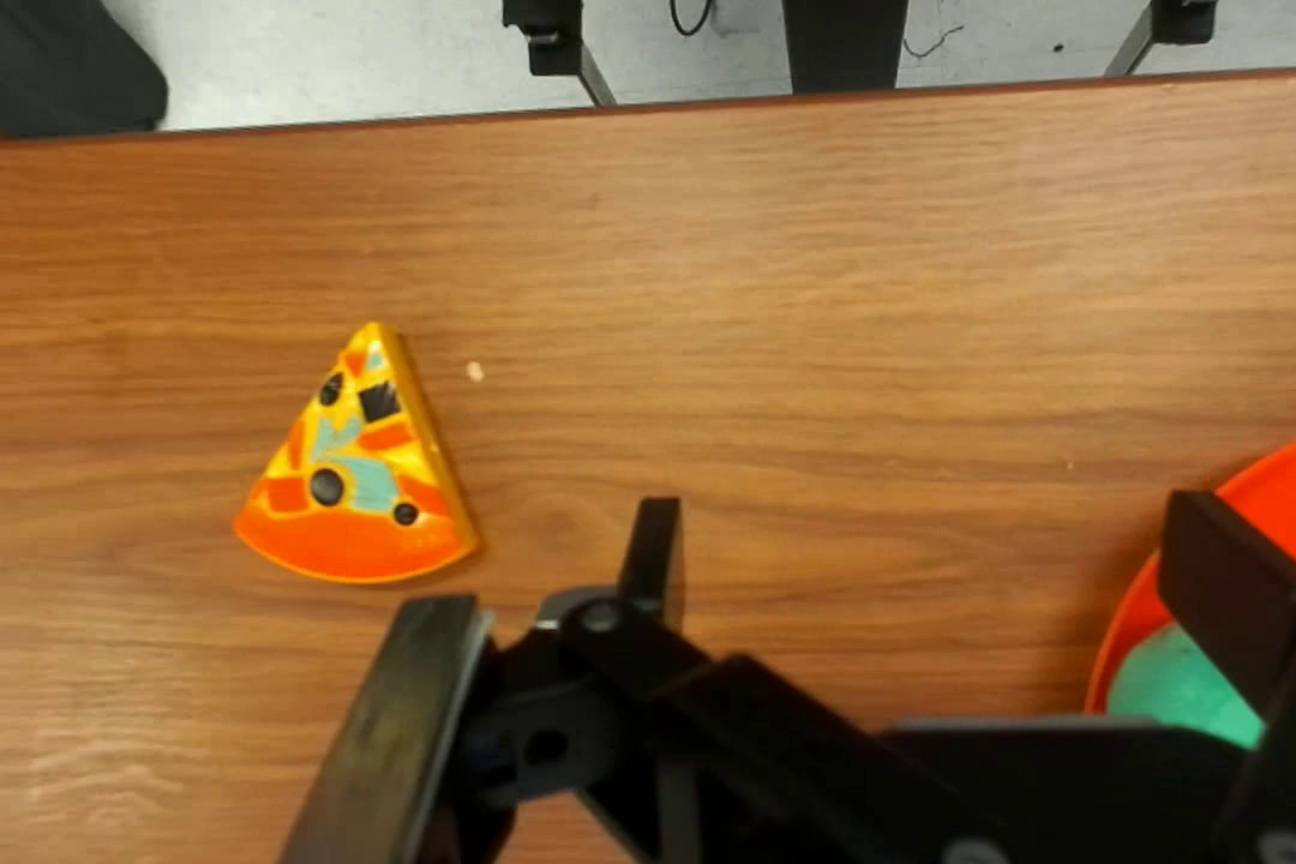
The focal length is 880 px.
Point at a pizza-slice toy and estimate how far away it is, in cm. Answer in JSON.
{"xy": [354, 514], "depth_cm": 24.1}
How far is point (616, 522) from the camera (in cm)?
25.4
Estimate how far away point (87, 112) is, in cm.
93.7
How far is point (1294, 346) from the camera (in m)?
0.243
